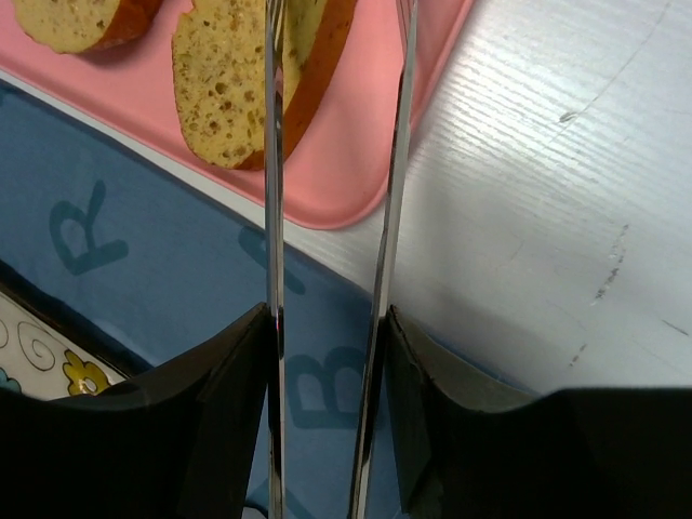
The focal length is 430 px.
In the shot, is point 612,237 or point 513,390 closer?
point 513,390

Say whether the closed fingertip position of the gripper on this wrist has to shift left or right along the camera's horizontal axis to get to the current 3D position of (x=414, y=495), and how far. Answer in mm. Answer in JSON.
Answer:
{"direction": "right", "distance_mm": 20}

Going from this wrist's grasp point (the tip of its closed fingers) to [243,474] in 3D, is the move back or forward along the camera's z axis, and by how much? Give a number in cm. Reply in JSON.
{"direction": "back", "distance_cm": 4.3}

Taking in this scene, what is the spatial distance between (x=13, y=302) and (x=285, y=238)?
0.616 feet

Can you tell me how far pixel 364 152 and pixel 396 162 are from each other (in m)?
0.018

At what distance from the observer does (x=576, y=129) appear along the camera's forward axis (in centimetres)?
16.6

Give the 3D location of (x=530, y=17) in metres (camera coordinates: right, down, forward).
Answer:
(0.072, -0.097, 0.163)

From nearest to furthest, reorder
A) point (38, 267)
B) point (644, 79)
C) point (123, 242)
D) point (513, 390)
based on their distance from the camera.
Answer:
1. point (513, 390)
2. point (644, 79)
3. point (123, 242)
4. point (38, 267)

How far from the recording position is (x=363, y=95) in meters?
0.185

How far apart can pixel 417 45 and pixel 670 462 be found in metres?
0.178

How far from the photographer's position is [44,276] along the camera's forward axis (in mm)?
271

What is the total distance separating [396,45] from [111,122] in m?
0.154

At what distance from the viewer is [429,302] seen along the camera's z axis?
198mm

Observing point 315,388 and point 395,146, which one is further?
point 315,388

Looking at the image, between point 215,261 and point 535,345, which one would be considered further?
point 215,261

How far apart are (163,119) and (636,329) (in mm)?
243

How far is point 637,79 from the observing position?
0.514 ft

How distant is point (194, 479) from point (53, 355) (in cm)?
26.0

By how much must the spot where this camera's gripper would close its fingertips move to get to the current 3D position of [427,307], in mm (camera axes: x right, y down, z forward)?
(44, 3, 49)

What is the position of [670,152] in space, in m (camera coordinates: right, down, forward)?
(0.123, -0.043, 0.158)

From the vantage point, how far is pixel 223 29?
17.6cm

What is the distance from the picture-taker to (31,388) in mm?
288

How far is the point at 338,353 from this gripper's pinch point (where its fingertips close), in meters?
0.070

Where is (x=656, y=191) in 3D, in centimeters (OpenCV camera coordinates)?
(12.0, -2.9, 16.2)

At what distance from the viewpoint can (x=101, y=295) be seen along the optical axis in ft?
0.851

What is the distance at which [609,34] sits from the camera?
15.6 cm

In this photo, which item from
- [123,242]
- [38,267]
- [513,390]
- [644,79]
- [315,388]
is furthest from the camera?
[38,267]
